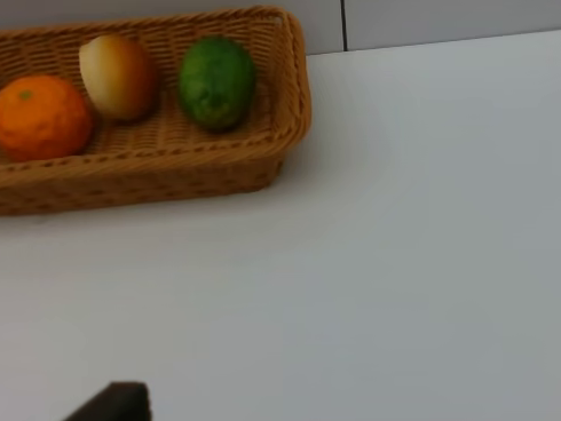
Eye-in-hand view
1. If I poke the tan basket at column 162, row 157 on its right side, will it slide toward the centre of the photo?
no
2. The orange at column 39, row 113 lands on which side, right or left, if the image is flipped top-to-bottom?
left
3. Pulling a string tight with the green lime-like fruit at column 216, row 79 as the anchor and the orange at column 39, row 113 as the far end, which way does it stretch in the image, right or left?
left
